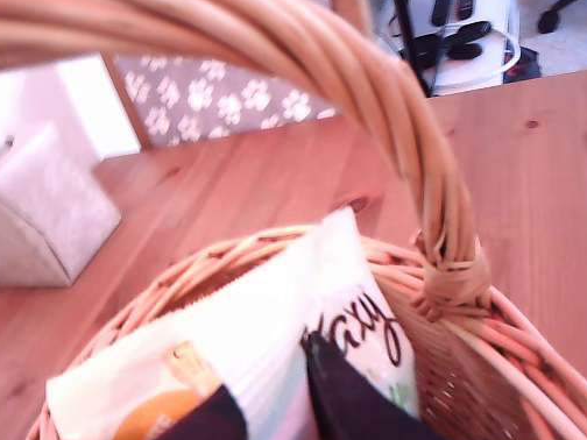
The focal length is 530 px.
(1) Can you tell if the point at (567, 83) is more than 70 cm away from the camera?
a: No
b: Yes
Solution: a: No
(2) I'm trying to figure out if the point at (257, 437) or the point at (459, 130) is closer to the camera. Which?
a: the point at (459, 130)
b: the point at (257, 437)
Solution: b: the point at (257, 437)
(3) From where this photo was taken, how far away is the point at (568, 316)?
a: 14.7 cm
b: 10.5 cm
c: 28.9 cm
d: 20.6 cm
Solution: c: 28.9 cm
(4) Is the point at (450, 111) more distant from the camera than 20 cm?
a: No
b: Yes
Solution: b: Yes
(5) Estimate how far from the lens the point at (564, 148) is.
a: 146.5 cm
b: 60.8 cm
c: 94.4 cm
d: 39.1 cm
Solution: d: 39.1 cm
